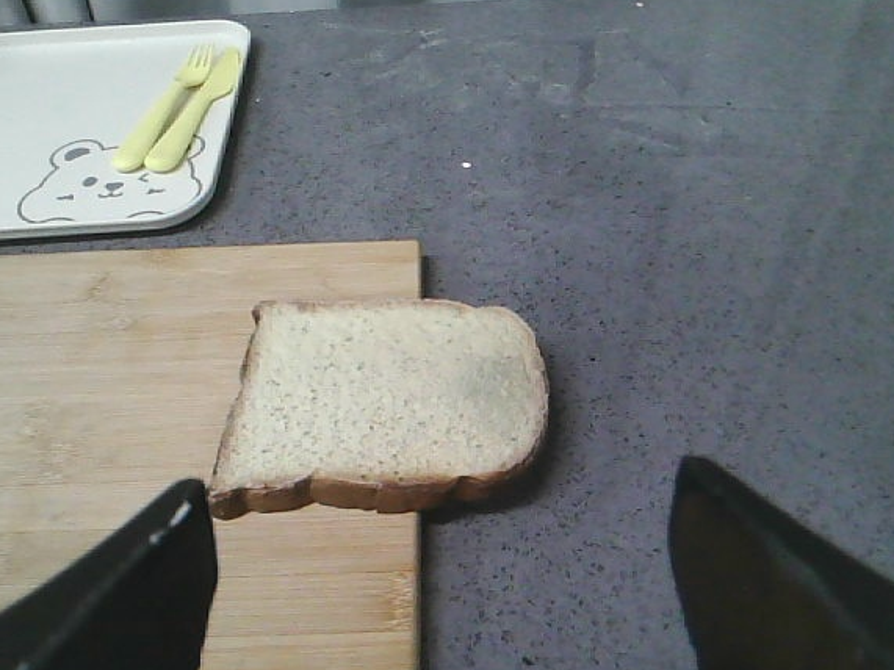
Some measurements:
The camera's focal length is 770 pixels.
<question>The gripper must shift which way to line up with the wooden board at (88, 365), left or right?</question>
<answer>Left</answer>
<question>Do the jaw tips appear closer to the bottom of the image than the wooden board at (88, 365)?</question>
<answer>Yes</answer>
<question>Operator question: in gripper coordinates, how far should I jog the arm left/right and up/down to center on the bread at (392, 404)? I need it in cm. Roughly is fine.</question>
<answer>Left 2 centimeters / down 8 centimeters</answer>
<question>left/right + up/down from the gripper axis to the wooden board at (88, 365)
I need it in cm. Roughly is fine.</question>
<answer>Left 17 centimeters / down 8 centimeters</answer>
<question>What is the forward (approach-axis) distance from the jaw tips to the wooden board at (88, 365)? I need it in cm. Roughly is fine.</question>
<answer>About 24 centimeters</answer>
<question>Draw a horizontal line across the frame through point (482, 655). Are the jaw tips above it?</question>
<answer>Yes</answer>
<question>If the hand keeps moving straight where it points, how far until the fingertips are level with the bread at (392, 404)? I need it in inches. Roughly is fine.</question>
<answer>About 8 inches</answer>
